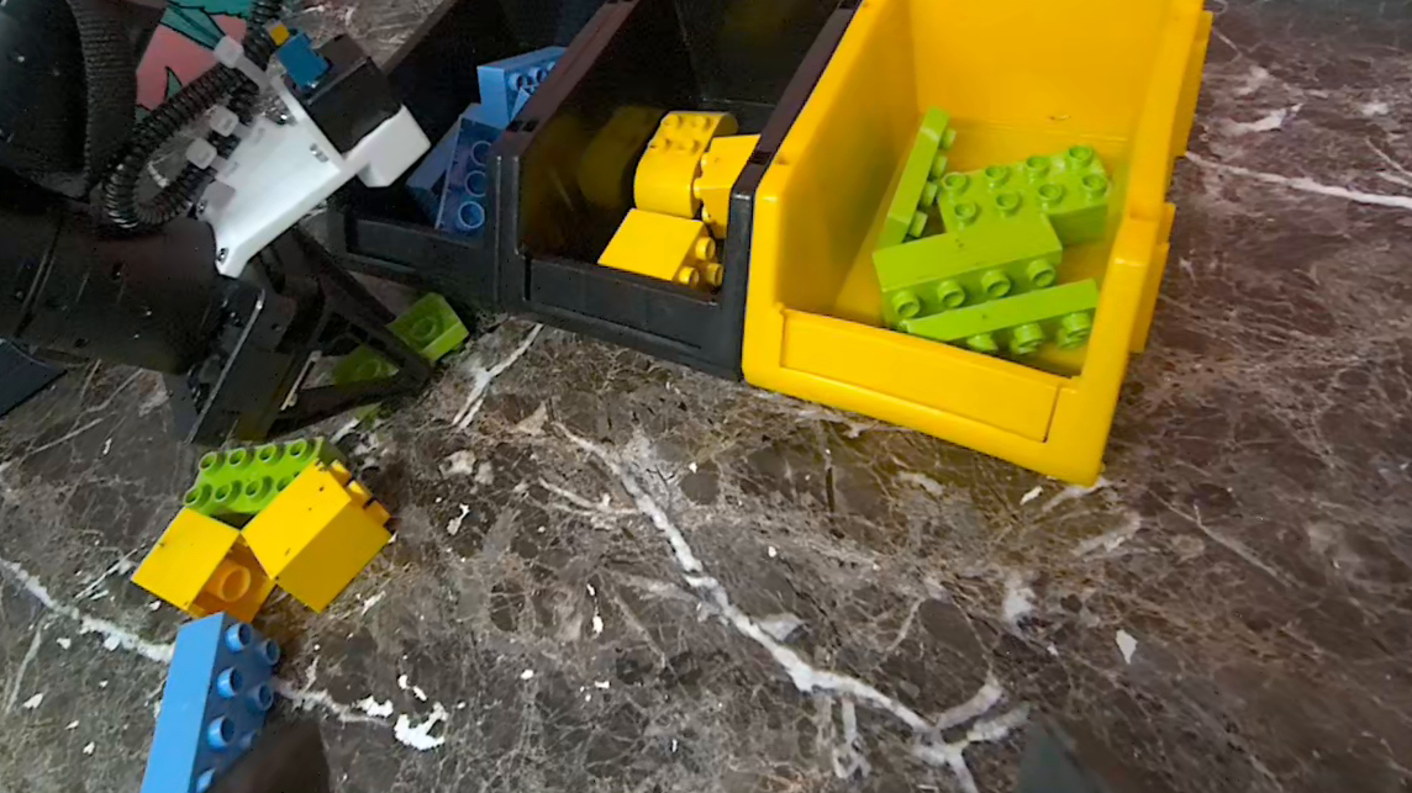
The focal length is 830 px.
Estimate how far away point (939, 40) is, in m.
0.361
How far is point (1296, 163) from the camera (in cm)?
32.6
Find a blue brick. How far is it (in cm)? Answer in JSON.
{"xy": [226, 661], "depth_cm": 30.4}
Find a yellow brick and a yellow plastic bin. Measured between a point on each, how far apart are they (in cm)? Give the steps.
Yellow brick: at (317, 533), depth ≈ 32.2 cm
Yellow plastic bin: at (1049, 51), depth ≈ 34.1 cm
Gap in the image plane ≈ 34.4 cm
Depth gap = 34.1 − 32.2 = 1.9 cm
Distance = √(gap in the image plane² + depth gap²) = √(34.4² + 1.9²) = 34.5 cm
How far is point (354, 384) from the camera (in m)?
0.371
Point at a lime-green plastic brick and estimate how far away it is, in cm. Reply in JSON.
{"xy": [926, 163], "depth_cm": 33.4}
